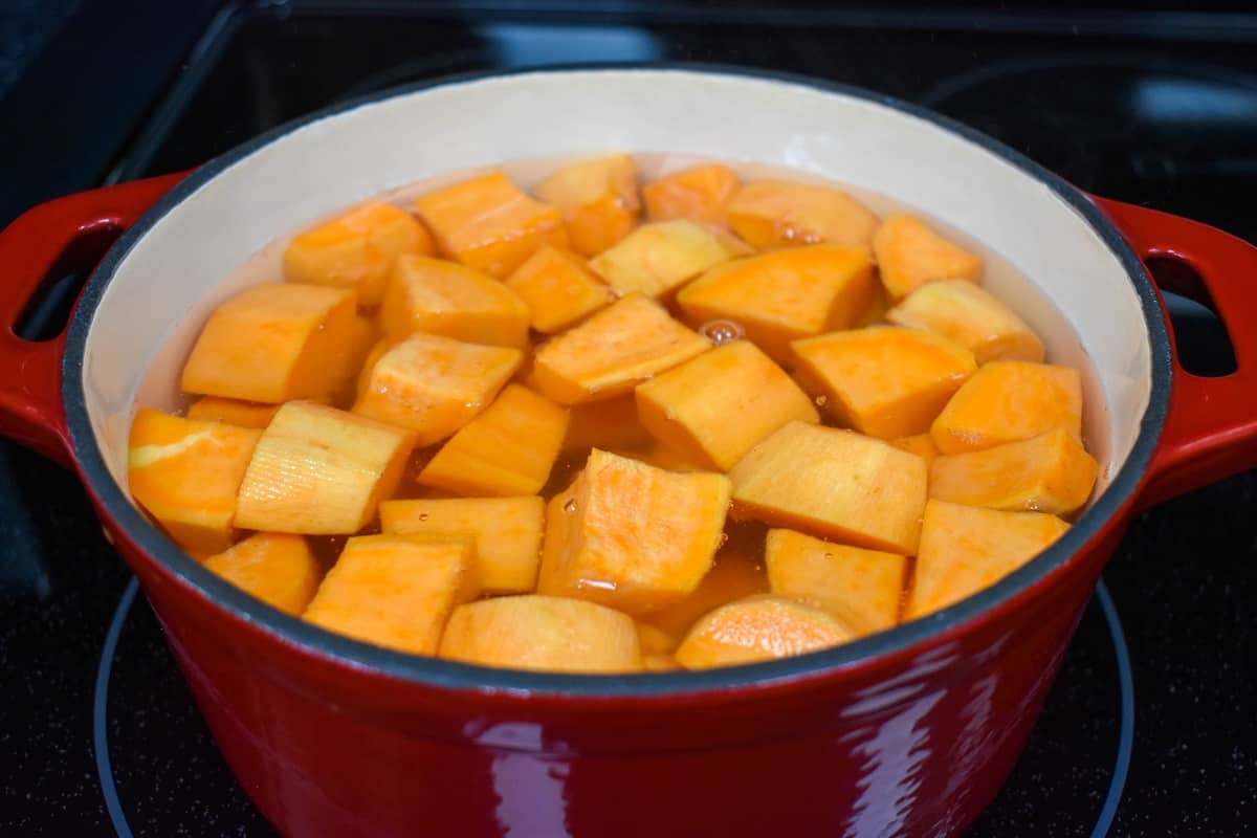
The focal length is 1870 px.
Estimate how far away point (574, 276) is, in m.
0.574
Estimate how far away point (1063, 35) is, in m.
0.730
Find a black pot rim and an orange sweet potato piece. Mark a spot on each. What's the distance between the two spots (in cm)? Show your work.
Black pot rim: pixel (612, 681), depth: about 38.6 cm
Orange sweet potato piece: pixel (835, 486), depth: about 49.7 cm
Offset across the image: about 6.9 cm
Depth offset = 49.7 - 38.6 = 11.1 cm
Total distance = sqrt(offset across the image^2 + depth offset^2) = sqrt(6.9^2 + 11.1^2) = 13.1 cm
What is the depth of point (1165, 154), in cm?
69.0
